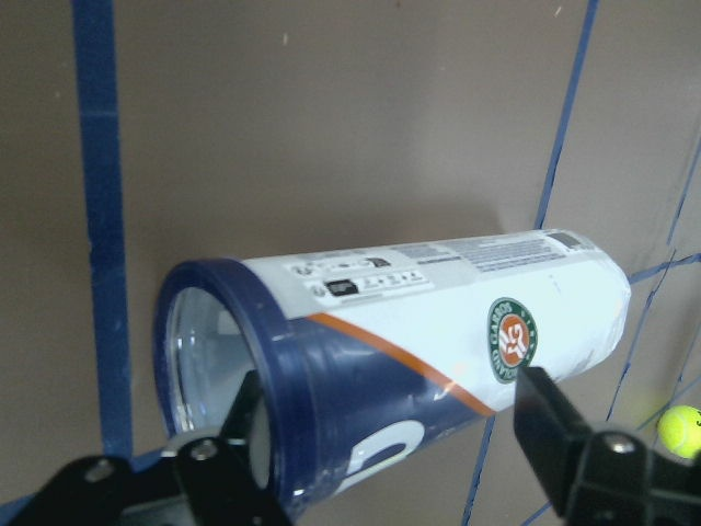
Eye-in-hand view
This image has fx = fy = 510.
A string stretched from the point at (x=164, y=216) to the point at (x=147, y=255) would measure 13 millimeters.
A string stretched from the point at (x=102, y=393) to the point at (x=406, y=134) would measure 146 millimeters.
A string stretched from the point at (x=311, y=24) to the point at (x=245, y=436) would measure 127 millimeters.
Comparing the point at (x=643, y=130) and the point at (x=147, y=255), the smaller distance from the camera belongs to the point at (x=147, y=255).
